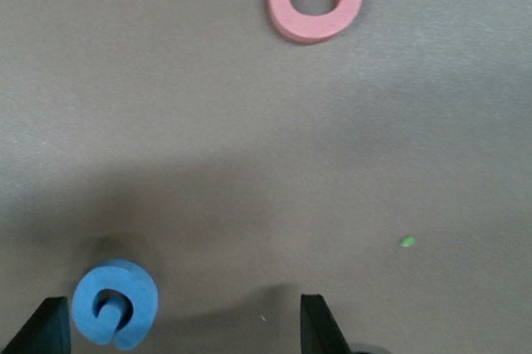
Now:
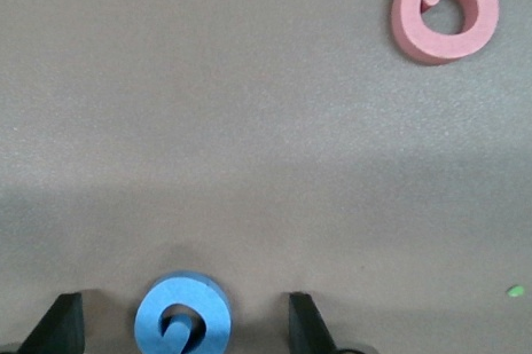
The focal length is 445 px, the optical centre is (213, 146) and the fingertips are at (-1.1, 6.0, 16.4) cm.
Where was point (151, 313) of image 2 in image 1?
[84, 299]
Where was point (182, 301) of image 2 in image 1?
[110, 287]
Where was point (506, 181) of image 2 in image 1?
[389, 143]
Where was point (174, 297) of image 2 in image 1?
[102, 284]
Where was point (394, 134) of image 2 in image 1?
[284, 113]
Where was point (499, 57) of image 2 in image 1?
[373, 28]
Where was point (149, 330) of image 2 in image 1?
[85, 314]
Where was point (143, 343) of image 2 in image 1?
[81, 325]
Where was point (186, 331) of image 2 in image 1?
[117, 312]
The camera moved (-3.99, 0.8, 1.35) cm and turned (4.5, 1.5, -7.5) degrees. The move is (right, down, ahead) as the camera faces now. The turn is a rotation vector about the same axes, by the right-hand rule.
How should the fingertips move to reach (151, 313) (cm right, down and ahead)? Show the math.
In image 1: (84, 299)
Lens distortion: small
Without the rotation = (84, 299) rotated by (-4.5, -1.5, 7.5) degrees = (45, 321)
Disparity in x = 45 - 151 = -106 px
Pixels from centre = 45 - 213 = -168 px
Depth = (focal length · move right - pixels from centre · move ahead) / disparity = (445 · (-3.99) - (-168) · 1.35) / (-106) = (-1775.55 - (-226.8)) / (-106) = -1548.75 / (-106) = 14.6 cm
Right of the camera = (x - centre x) · depth / focal length = (151 - 213) · 14.6 / 445 = -2.0 cm
Down from the camera = (y - centre y) · depth / focal length = (313 - 146) · 14.6 / 445 = 5.5 cm
From the fingertips = (right, down, depth) - fingertips = (-2.0, 5.5, 14.6) - (-1.1, 6.0, 16.4) = (-0.9, -0.5, -1.8) cm
Would closing now pinch that exact spot? yes
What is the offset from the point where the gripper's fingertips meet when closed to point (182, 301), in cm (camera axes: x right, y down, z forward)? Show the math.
In image 1: (110, 287)
Lens distortion: small
Without the rotation = (110, 287) rotated by (-4.5, -1.5, 7.5) degrees = (74, 311)
Disparity in x = 74 - 182 = -108 px
Pixels from centre = 74 - 213 = -139 px
Depth = (focal length · move right - pixels from centre · move ahead) / disparity = (445 · (-3.99) - (-139) · 1.35) / (-108) = (-1775.55 - (-187.65)) / (-108) = -1587.9 / (-108) = 14.7 cm
Right of the camera = (x - centre x) · depth / focal length = (182 - 213) · 14.7 / 445 = -1.0 cm
Down from the camera = (y - centre y) · depth / focal length = (301 - 146) · 14.7 / 445 = 5.1 cm
From the fingertips = (right, down, depth) - fingertips = (-1.0, 5.1, 14.7) - (-1.1, 6.0, 16.4) = (0.1, -0.9, -1.7) cm
Would closing now pinch that exact spot? yes
